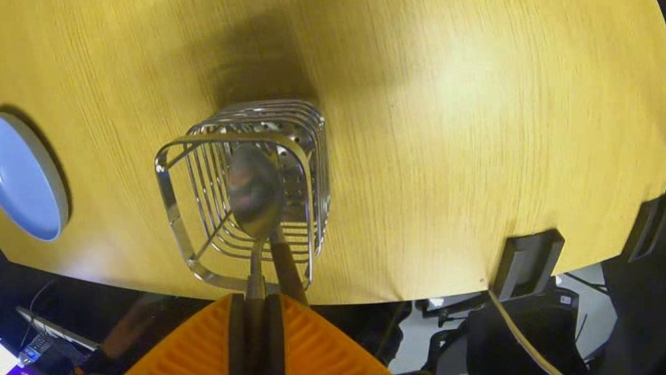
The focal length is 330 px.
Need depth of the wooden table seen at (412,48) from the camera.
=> around 7.1 inches
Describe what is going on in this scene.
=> A gripper with ribbed orange fingers is at the bottom of the view, with a metal spoon extending from it over a wire holder on a wooden table. A light blue, rounded dish is partly visible at the left edge. Dark objects and cables can be seen beyond the table's edge.
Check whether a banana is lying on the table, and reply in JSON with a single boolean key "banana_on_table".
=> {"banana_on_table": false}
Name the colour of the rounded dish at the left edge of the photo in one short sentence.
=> The dish is light blue.
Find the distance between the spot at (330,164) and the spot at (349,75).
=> around 2.9 inches
